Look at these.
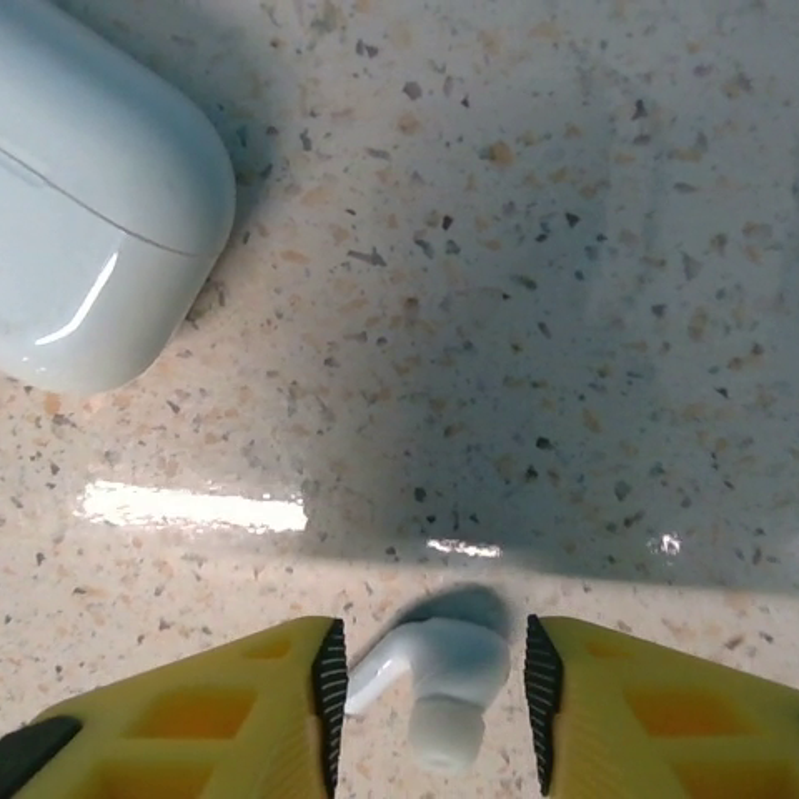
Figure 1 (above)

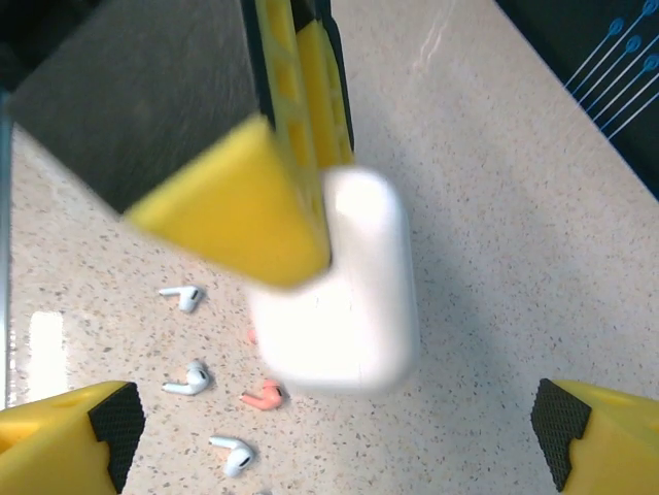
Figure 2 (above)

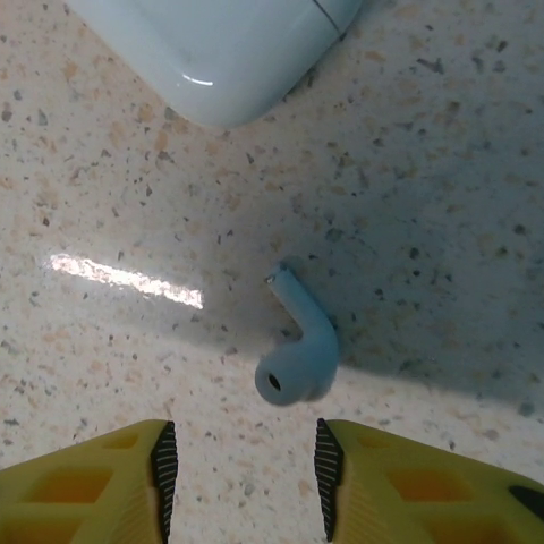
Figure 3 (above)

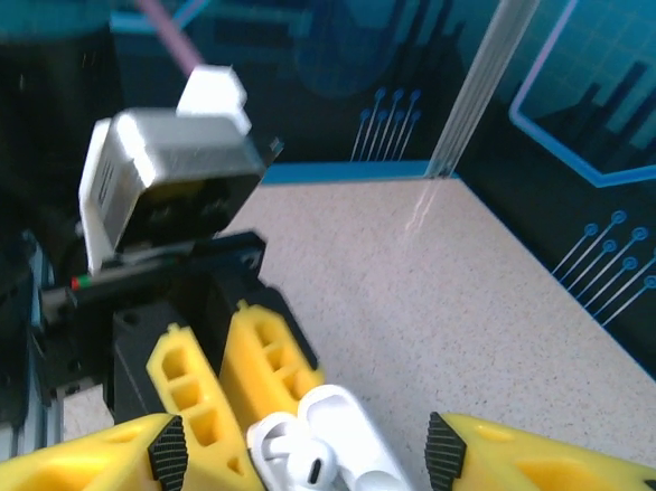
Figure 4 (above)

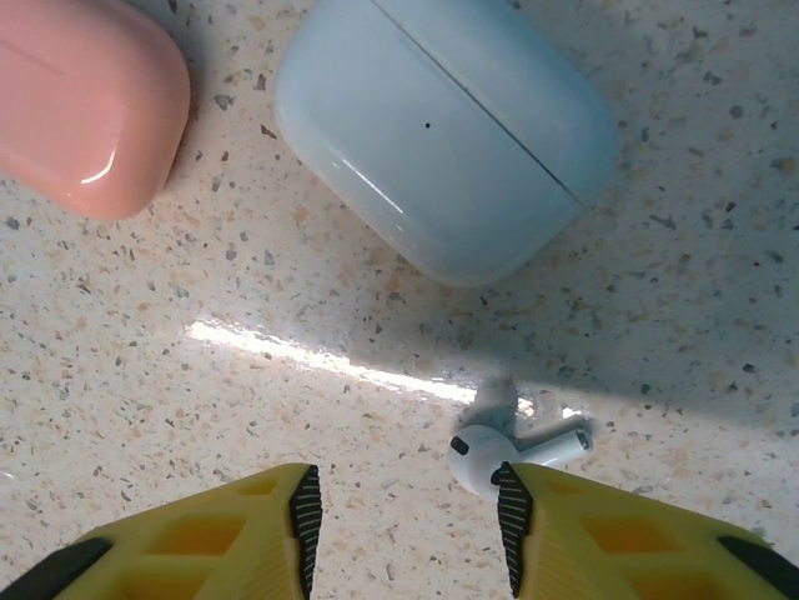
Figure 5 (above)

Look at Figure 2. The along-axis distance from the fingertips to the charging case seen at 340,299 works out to 10 mm.
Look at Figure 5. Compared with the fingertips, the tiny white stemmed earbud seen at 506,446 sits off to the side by 24 mm right.
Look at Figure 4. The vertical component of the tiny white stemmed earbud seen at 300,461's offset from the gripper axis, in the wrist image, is 38 mm down.
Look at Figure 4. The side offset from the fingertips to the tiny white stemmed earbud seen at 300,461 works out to 1 mm left.
